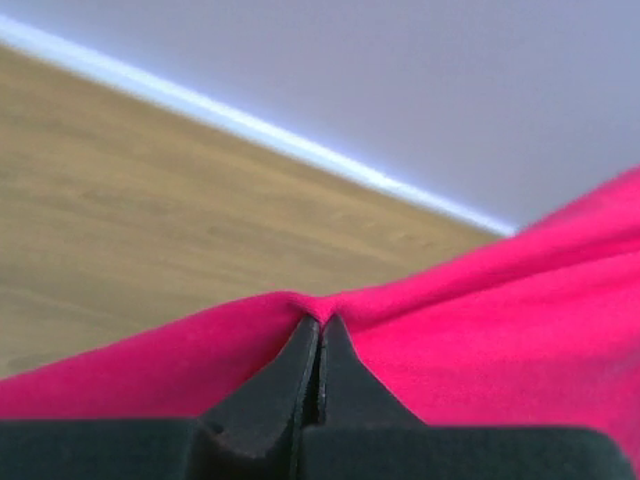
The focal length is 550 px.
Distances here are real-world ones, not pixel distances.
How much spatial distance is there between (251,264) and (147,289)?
4.38 inches

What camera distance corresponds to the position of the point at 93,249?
0.496 meters

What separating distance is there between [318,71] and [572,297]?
1.540 ft

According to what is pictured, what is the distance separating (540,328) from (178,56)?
528 mm

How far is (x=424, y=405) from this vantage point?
16.1 cm

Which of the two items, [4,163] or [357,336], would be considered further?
[4,163]

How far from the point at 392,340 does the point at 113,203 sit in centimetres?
43.1

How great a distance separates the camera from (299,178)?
66.2 cm

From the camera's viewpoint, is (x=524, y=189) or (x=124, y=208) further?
(x=524, y=189)

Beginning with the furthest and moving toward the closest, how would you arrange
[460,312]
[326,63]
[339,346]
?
[326,63]
[460,312]
[339,346]

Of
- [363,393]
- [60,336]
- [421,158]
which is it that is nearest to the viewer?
[363,393]

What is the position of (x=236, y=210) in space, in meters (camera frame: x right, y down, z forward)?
(-0.089, -0.032, 0.593)

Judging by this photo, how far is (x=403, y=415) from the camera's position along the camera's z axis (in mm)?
79

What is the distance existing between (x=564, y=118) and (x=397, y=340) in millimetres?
583

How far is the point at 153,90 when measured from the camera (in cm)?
61.8

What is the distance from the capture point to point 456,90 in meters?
0.620

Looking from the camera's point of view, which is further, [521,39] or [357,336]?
[521,39]

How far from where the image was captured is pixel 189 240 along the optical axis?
0.547m

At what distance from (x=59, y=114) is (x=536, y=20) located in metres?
0.482

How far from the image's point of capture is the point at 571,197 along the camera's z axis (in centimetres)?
76.8

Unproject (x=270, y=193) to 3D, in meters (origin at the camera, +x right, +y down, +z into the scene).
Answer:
(-0.057, -0.053, 0.628)

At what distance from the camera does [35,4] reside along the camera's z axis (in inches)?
22.03

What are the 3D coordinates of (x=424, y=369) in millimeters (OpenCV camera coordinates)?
(32, 39, 162)
